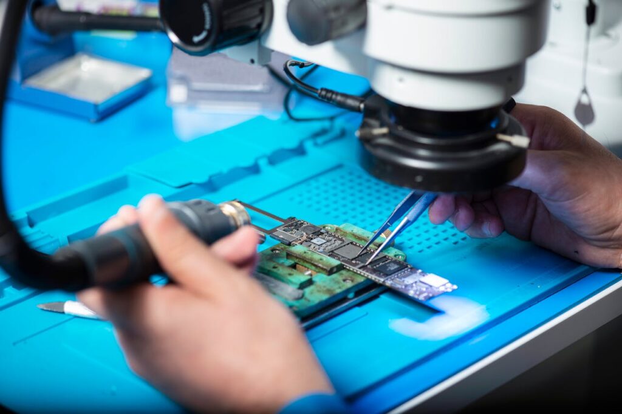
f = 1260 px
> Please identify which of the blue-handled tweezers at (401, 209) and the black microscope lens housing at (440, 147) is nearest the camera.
black microscope lens housing
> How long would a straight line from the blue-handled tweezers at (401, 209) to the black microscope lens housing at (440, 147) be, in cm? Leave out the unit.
11.1
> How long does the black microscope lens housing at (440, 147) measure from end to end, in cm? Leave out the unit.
7.6
